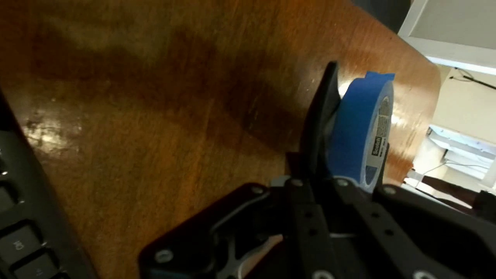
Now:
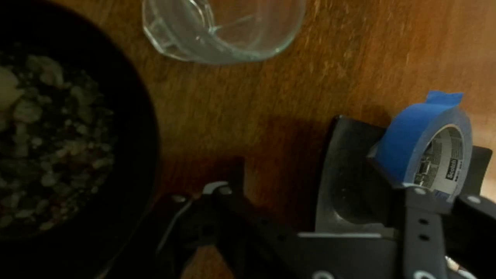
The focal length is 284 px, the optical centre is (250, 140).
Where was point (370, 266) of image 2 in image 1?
on the gripper
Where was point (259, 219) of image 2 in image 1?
on the gripper
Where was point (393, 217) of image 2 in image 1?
on the gripper
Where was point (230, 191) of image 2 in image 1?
on the gripper
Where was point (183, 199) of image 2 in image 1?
on the gripper
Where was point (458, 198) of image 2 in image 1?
on the gripper
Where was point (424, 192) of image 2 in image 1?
on the gripper
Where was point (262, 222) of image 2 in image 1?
on the gripper
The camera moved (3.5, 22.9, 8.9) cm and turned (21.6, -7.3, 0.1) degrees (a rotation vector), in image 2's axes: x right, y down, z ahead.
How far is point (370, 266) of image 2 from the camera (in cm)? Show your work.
Same point in image 1: it moves with the camera, so can't triangulate
Estimated depth ~ 8.3 cm
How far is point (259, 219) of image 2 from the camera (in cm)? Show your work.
Same point in image 1: it moves with the camera, so can't triangulate
Estimated depth ~ 9.4 cm
